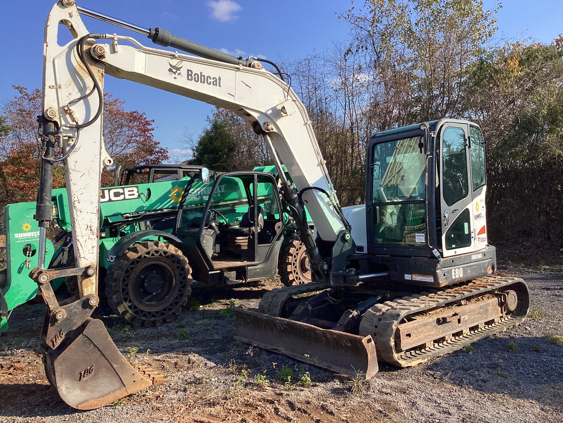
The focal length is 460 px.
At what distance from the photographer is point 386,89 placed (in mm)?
14078

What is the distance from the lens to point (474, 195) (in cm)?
539

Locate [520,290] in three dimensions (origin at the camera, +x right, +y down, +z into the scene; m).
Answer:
(3.28, 1.09, 6.36)

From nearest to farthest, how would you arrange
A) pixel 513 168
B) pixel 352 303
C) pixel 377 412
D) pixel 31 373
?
pixel 377 412, pixel 31 373, pixel 352 303, pixel 513 168

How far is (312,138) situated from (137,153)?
51.3 ft

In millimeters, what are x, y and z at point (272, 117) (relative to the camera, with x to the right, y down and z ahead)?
(-96, -1033, 5109)

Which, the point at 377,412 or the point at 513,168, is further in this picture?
the point at 513,168

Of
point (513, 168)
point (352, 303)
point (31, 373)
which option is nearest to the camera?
point (31, 373)

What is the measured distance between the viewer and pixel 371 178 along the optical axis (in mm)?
5551

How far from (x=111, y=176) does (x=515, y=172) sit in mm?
14087

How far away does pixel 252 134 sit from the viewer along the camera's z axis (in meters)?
19.2

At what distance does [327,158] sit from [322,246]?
1026 centimetres

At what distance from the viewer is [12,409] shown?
3.90 meters

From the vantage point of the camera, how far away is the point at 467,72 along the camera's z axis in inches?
505

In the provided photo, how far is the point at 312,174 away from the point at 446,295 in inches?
80.4

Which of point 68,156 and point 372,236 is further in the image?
point 372,236

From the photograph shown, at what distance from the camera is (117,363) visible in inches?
155

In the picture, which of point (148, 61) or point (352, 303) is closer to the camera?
point (148, 61)

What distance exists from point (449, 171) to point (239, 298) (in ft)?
15.1

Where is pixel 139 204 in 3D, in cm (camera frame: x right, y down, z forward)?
(-246, -12, 801)

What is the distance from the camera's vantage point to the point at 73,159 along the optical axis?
3971mm

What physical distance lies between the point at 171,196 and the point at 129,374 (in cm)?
467

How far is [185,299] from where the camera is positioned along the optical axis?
6984 millimetres
